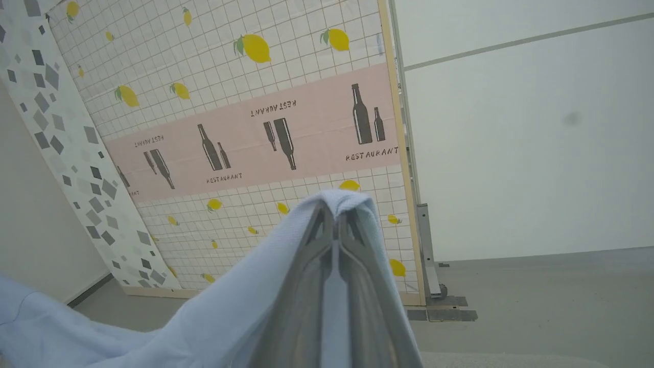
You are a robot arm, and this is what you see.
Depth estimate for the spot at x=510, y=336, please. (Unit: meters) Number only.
0.805

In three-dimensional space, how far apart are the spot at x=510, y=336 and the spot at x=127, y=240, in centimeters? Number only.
175.6

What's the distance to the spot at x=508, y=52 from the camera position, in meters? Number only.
0.775

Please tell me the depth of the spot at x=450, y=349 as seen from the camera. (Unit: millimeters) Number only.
821

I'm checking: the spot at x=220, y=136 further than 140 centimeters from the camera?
no

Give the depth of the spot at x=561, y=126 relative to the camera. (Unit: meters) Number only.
0.810

